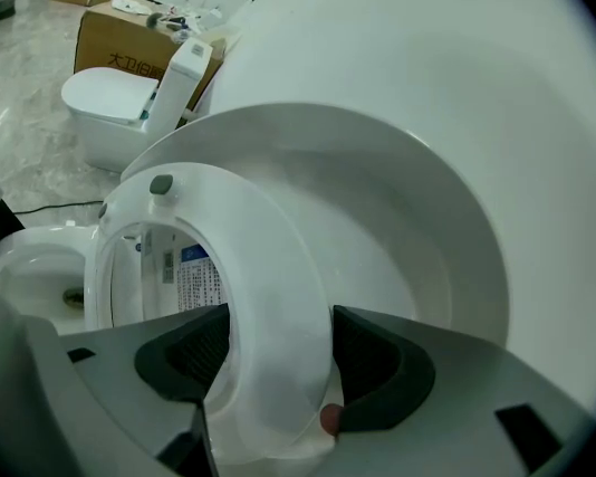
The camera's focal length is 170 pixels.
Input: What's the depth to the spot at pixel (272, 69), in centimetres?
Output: I'd estimate 26.1 cm.
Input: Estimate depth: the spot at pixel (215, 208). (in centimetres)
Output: 9.6 cm or so.
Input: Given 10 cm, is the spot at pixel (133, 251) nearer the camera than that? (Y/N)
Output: N
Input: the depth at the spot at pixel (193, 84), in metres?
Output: Close to 0.353 m.
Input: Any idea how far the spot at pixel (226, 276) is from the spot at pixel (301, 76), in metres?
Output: It's about 0.311 m.
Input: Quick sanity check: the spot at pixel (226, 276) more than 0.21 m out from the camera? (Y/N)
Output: N
